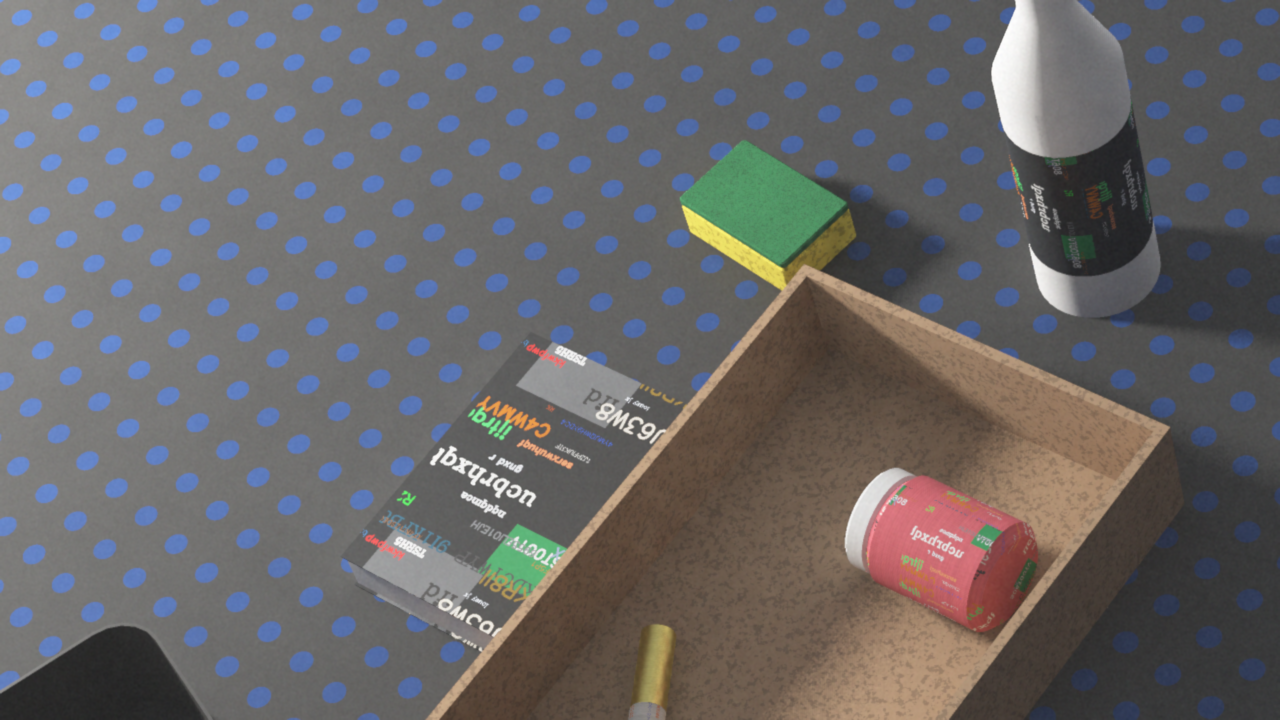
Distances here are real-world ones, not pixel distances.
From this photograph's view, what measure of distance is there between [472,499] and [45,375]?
0.347 m

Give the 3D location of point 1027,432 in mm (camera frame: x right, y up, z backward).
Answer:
(230, -43, -2219)

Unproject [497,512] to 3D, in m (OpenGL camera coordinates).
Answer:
(-0.085, -0.091, -2.246)

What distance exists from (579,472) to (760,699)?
191 millimetres

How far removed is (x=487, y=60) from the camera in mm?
2525

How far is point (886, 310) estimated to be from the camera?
7.276 feet

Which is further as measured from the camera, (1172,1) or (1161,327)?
(1172,1)

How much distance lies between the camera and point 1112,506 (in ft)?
6.884

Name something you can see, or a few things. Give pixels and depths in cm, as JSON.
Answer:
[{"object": "jar", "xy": [942, 548], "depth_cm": 211.2}, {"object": "book", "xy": [508, 489], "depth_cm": 225.5}]

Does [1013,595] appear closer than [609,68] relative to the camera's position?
Yes

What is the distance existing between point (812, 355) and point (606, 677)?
0.812ft

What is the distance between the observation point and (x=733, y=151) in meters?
2.379

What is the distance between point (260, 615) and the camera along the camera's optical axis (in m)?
2.278

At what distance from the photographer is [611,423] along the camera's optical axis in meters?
2.268

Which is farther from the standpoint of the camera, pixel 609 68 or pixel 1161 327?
pixel 609 68

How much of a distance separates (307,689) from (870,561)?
1.157 feet

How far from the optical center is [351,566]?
226.0cm

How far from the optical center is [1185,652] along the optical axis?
2.115m
